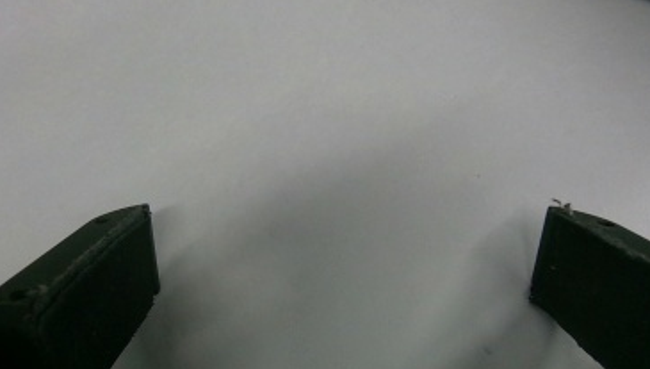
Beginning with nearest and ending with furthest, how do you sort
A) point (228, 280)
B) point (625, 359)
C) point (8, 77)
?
point (625, 359), point (228, 280), point (8, 77)

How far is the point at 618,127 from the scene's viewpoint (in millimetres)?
130

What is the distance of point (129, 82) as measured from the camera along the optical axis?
136 mm

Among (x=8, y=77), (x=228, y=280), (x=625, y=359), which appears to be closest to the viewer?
(x=625, y=359)

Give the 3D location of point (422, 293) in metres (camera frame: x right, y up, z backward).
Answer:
(0.027, -0.030, -0.106)

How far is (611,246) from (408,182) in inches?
2.21

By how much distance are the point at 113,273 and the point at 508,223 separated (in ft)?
0.34

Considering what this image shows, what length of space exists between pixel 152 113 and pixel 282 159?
0.05 meters

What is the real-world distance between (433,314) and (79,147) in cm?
12.1

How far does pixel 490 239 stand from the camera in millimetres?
113

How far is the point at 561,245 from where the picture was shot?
0.08 meters

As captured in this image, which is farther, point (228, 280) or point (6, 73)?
point (6, 73)

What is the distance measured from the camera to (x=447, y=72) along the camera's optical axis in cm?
14.0

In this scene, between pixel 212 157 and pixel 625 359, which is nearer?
pixel 625 359

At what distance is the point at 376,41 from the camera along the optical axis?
144mm

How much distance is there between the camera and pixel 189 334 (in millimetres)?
101

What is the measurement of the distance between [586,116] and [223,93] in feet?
0.40

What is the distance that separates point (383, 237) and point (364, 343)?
0.03 meters

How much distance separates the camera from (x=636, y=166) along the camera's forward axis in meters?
0.12

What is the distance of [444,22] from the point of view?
15.0cm

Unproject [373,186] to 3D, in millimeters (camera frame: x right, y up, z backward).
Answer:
(15, -1, -119)

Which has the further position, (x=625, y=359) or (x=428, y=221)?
(x=428, y=221)

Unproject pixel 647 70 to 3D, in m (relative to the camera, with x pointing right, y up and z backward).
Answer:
(0.114, 0.040, -0.141)
